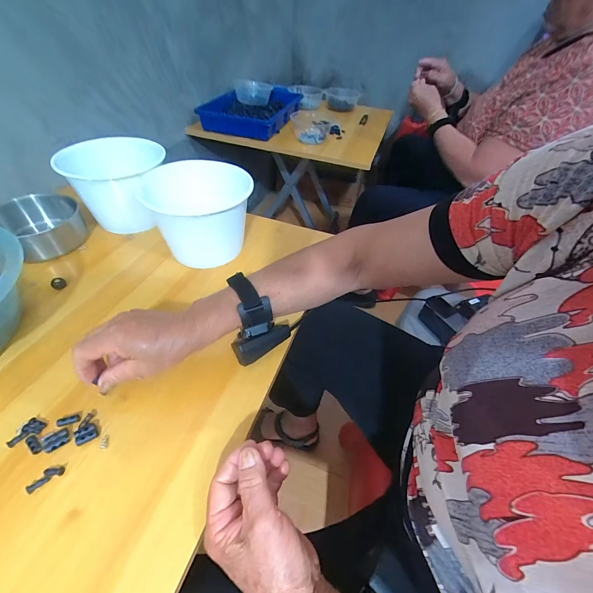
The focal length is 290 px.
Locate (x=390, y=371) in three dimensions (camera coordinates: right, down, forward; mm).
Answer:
(147, 116, 460)

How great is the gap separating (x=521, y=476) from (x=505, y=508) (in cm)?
2.1

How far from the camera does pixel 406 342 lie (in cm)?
47.3

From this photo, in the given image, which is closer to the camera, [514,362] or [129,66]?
[514,362]

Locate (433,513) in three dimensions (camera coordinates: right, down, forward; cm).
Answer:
(11.9, 19.0, 25.7)

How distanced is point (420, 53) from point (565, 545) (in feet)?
4.064

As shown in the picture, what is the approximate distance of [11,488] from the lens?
259 millimetres

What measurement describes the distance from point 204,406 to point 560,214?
345 mm

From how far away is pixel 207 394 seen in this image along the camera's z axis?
0.335m

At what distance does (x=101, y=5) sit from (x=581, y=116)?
91.4cm

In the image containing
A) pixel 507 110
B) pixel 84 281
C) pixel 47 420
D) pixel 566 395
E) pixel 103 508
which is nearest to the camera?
pixel 566 395

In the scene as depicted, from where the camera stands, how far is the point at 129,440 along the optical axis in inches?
11.54

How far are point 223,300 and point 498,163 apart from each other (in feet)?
2.128

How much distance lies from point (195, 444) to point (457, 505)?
237 millimetres

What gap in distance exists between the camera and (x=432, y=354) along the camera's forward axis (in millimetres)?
460

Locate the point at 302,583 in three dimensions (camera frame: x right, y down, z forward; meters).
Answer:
(0.004, 0.200, 0.206)

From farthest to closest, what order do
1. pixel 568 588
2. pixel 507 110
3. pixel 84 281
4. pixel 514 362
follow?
1. pixel 507 110
2. pixel 84 281
3. pixel 514 362
4. pixel 568 588

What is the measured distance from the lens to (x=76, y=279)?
17.20 inches

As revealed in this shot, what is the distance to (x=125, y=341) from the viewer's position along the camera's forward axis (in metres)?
0.280

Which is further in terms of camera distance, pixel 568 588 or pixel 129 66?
pixel 129 66

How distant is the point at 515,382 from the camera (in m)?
0.193

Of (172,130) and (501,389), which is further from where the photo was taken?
(172,130)

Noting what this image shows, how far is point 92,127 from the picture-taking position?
610 millimetres
